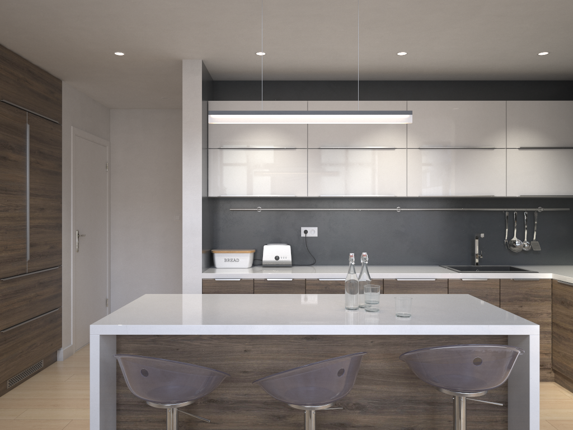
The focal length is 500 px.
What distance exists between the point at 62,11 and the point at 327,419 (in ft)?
8.83

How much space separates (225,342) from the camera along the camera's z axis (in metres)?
2.23

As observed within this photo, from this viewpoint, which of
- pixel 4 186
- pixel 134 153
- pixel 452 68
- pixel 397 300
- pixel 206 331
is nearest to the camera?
pixel 206 331

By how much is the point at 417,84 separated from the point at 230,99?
1.68 metres

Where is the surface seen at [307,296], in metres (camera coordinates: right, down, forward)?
(0.12, 0.45, 2.74)

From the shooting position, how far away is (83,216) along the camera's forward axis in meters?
4.89

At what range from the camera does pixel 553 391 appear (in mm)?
3662

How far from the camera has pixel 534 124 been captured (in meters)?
4.11

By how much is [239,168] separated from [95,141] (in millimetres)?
1969

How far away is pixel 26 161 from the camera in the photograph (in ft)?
12.5

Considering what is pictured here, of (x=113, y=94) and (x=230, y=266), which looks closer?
(x=230, y=266)

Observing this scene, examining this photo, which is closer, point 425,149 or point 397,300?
point 397,300

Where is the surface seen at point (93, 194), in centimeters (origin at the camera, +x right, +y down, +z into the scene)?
(-200, -21, 515)

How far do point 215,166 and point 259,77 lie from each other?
2.95 ft

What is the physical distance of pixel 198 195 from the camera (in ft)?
12.6

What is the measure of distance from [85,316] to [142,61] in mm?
2601

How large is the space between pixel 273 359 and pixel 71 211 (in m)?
3.15

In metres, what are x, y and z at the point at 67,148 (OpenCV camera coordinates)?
(-2.00, -0.61, 4.55)

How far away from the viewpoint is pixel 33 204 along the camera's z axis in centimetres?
393

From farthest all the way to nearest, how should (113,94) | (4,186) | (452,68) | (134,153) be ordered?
(134,153) → (113,94) → (452,68) → (4,186)

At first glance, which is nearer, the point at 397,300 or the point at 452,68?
the point at 397,300

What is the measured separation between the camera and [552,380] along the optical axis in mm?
3868

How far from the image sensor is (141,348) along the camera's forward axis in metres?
2.23
